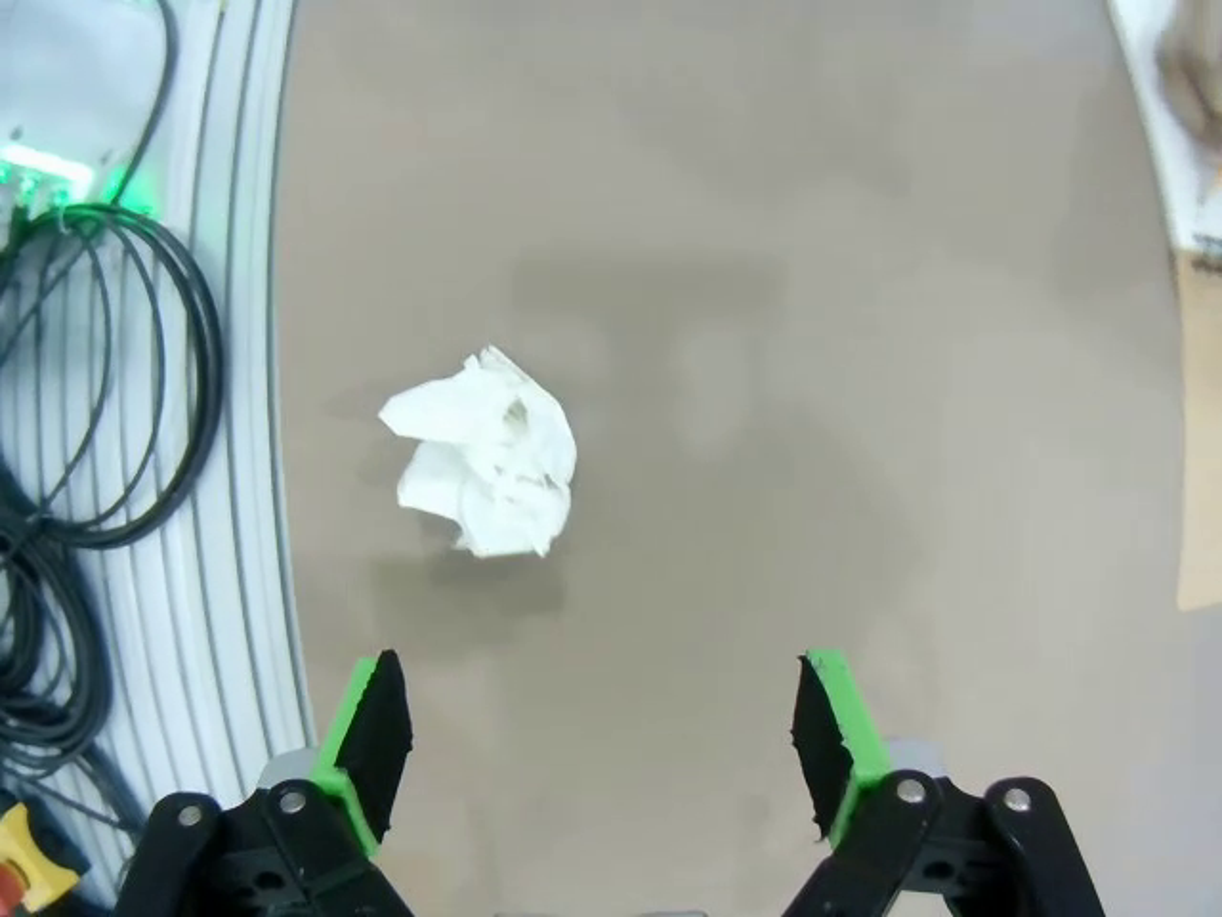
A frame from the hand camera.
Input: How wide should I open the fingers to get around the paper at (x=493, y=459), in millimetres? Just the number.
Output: 51
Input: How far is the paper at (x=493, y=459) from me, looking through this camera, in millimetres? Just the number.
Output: 183
